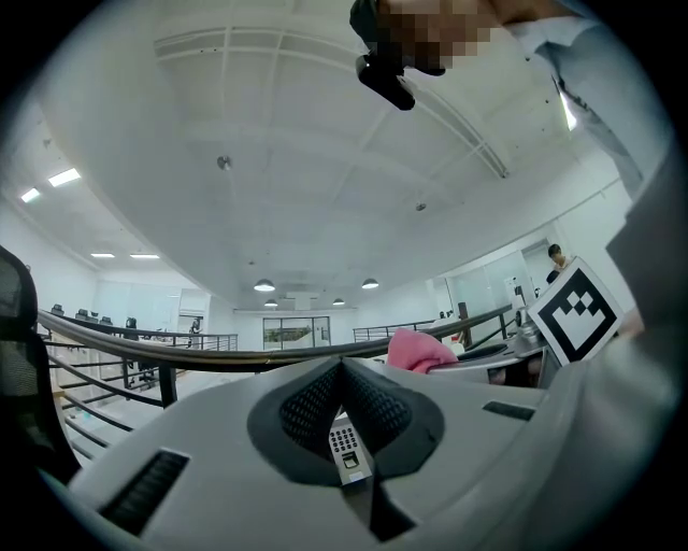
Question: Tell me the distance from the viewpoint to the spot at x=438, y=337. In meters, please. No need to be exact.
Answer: Depth: 0.90 m.

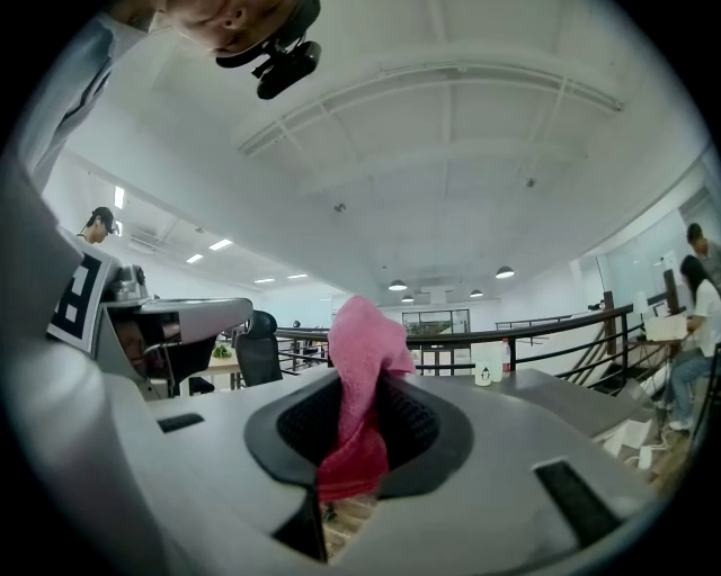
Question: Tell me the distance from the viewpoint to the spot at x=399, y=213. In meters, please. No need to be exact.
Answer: Depth: 3.70 m.

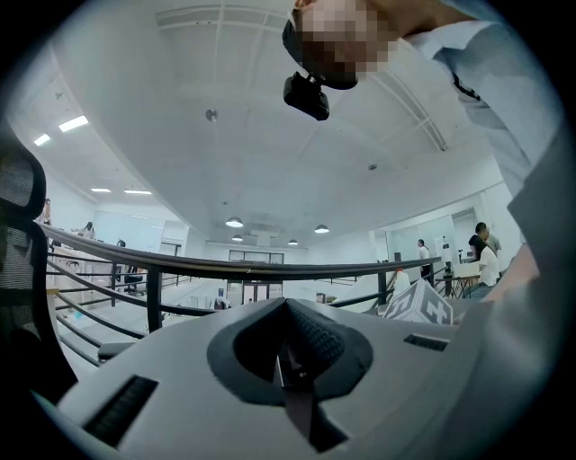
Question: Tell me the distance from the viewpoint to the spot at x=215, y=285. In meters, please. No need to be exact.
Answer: Depth: 6.86 m.

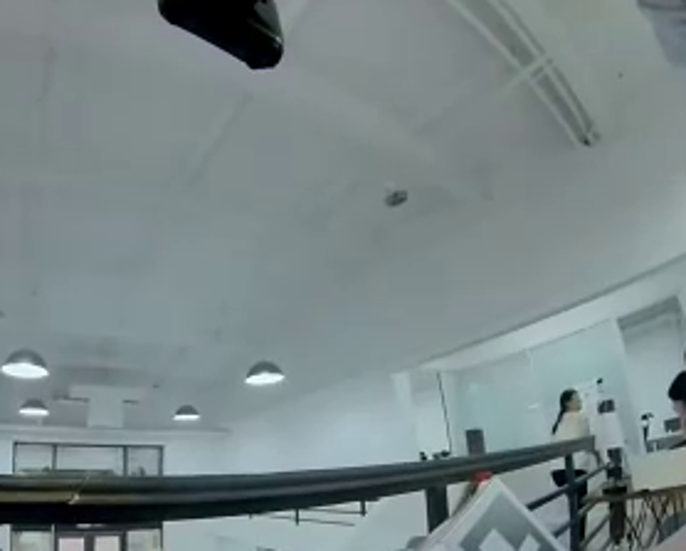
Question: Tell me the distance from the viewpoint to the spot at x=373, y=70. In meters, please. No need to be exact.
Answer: Depth: 2.90 m.

